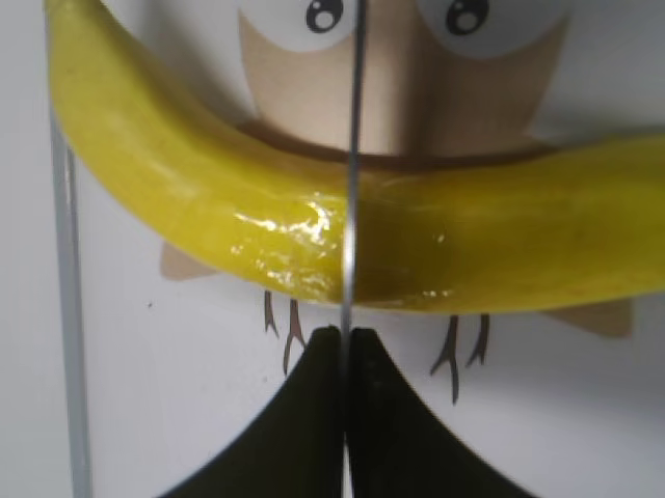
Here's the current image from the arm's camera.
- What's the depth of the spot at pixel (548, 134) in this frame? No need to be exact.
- About 129 mm.
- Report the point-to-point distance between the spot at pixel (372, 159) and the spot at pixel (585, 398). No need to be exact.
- About 89 mm.
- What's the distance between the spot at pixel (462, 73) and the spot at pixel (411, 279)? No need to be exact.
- About 56 mm.
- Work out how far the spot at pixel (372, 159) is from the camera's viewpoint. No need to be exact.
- About 138 mm.
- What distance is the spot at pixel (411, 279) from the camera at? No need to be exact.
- About 109 mm.
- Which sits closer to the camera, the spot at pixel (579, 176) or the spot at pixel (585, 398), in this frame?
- The spot at pixel (579, 176).
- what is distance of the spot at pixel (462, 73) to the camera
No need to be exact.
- About 129 mm.
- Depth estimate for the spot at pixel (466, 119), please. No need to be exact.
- About 131 mm.
